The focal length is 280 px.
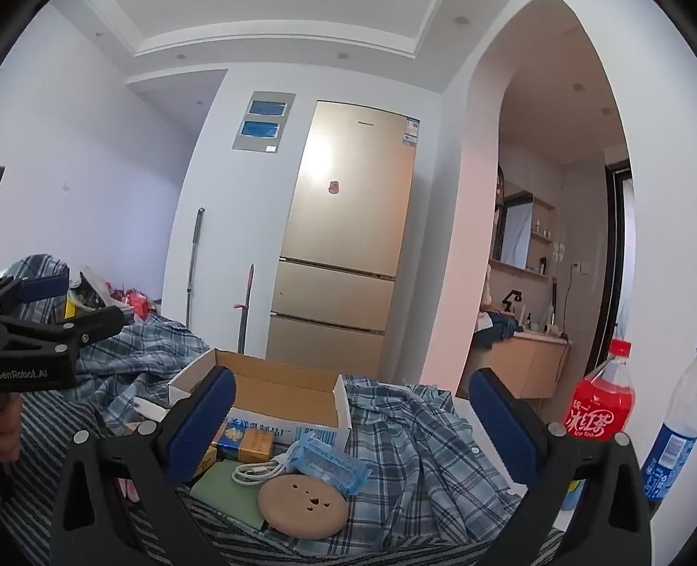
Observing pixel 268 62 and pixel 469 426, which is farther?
pixel 268 62

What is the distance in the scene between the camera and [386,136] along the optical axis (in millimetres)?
1228

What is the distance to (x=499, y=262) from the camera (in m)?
1.78

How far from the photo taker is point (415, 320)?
5.272 ft

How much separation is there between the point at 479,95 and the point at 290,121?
129.6 cm

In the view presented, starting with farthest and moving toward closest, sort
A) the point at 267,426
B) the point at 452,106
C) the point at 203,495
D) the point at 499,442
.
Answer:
1. the point at 452,106
2. the point at 267,426
3. the point at 203,495
4. the point at 499,442

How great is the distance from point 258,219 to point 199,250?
1.560 feet

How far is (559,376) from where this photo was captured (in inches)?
54.77

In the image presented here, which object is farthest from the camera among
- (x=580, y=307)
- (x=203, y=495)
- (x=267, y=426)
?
(x=580, y=307)

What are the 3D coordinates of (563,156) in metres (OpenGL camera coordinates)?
(1.837, 1.098, -1.656)

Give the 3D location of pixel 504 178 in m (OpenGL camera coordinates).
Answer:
(1.203, 0.815, -1.795)

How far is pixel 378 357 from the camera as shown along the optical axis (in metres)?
1.24

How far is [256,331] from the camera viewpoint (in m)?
1.73

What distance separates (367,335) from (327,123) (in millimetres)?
1041

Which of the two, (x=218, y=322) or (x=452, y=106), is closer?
(x=452, y=106)

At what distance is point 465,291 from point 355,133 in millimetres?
965

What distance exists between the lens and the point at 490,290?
70.28 inches

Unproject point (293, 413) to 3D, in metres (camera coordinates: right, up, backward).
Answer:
(-0.089, -0.208, -0.402)

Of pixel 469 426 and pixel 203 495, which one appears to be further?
pixel 469 426

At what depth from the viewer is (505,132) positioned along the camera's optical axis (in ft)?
5.93

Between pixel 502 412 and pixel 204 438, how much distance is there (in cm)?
9.9

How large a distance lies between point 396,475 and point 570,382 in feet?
6.42

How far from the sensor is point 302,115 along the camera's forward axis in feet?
5.62
